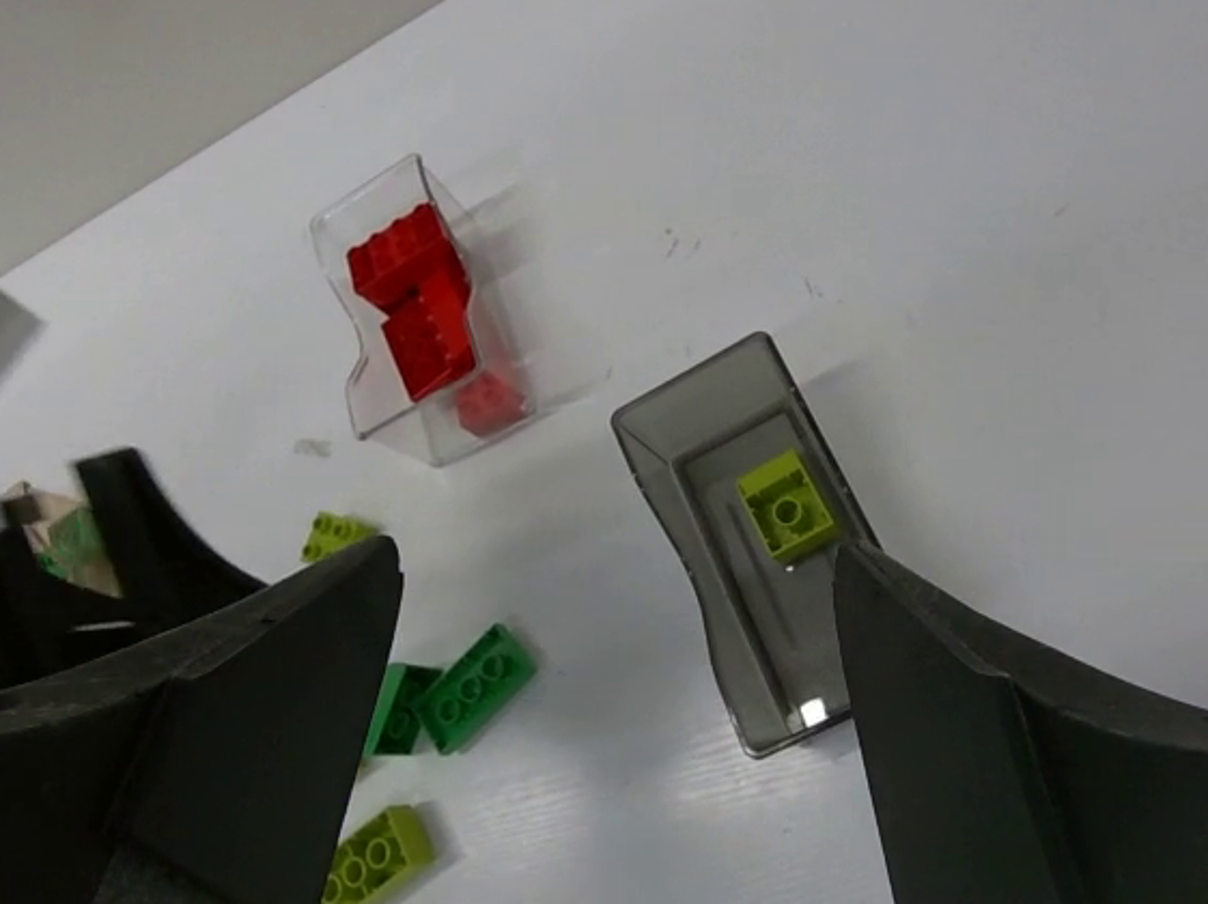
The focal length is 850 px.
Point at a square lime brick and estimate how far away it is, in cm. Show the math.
Pixel: (782, 500)
Edges: (763, 466), (811, 553)
Size in the image = √((811 − 763)² + (553 − 466)²) = 99 px
Real size ≈ 4.5 cm
Distance from the camera = focal length × real size / size in the image = 850 × 4.5 / 99 = 38.6 cm
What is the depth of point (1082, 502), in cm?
35.8
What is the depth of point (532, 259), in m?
0.513
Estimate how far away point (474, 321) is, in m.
0.469
